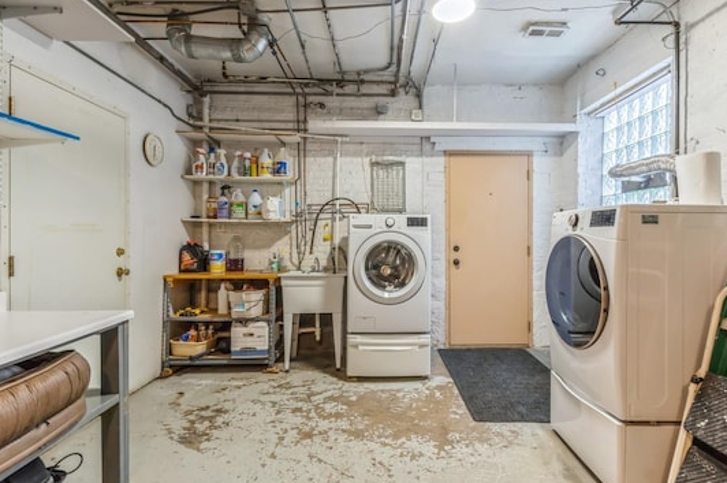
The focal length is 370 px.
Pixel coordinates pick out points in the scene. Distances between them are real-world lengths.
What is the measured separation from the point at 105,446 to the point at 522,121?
401 centimetres

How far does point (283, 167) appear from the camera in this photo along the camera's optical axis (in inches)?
136

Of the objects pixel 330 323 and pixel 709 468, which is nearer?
pixel 709 468

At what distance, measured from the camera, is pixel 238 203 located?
349 cm

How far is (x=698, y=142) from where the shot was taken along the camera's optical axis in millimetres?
2055

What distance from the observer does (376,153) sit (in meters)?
3.72

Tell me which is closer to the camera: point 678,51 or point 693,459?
point 693,459

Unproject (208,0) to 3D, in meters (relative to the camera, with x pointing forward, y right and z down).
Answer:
(2.34, -0.96, -1.49)

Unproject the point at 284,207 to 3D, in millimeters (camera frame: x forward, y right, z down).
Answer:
(3709, -771, -338)

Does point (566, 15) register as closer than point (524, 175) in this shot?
Yes

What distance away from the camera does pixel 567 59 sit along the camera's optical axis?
3124mm

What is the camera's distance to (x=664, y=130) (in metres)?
2.51

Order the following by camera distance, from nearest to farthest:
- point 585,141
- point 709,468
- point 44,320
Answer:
1. point 709,468
2. point 44,320
3. point 585,141

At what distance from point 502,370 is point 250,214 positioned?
2.62 metres

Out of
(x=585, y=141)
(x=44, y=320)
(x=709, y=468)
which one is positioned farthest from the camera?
(x=585, y=141)

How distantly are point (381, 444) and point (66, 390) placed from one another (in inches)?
58.0

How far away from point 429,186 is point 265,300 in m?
1.90

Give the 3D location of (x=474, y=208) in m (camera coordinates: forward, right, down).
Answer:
(3.68, 1.12, -0.33)

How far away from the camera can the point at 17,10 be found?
1.77m

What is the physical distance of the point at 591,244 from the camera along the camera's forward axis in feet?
5.50

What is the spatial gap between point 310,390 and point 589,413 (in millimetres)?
1816

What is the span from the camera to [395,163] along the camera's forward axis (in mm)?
3715

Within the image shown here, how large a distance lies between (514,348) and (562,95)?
2.57 meters
